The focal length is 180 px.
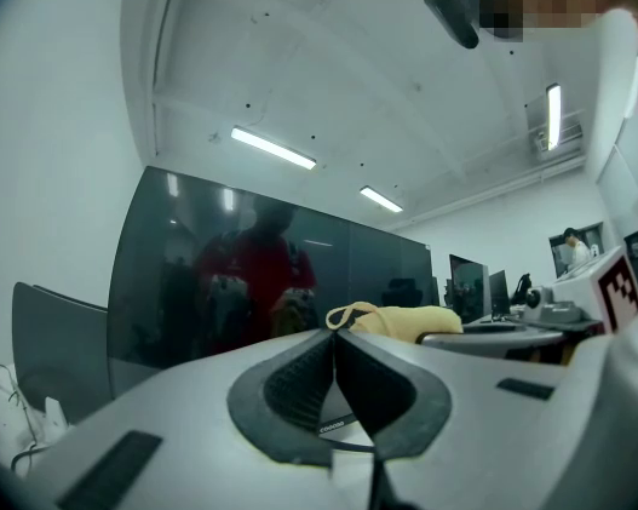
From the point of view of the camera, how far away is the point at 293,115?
2.199 metres

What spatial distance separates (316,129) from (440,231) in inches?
134.33

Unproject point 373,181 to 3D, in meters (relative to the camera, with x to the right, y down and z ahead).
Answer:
(1.144, -1.549, 3.535)

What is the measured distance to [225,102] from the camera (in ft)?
6.274

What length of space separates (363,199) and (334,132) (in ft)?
6.337

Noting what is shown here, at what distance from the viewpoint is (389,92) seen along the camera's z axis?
1741mm

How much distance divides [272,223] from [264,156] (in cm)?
328.4

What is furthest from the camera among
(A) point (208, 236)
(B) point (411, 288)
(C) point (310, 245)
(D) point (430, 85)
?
(D) point (430, 85)

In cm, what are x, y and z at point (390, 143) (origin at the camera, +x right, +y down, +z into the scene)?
(118.8, -185.1, 257.7)

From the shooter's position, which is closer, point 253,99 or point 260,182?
point 253,99

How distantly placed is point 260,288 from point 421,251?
408 millimetres

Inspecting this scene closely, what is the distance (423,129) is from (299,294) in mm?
3209

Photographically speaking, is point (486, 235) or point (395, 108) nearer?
point (395, 108)

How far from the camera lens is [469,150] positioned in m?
2.363

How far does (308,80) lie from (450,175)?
325.1 centimetres

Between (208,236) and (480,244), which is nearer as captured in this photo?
(208,236)

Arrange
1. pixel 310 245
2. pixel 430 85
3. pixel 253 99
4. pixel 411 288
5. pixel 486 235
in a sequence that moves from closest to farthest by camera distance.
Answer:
pixel 310 245 < pixel 411 288 < pixel 430 85 < pixel 253 99 < pixel 486 235

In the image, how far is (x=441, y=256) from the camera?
11.784 feet

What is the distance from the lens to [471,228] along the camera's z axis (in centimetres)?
308.6

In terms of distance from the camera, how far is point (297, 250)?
0.295 metres

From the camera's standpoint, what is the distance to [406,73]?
1444mm

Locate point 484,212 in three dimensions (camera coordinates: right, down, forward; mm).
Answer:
(3396, -795, 2853)

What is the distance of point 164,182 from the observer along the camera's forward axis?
19.1 centimetres
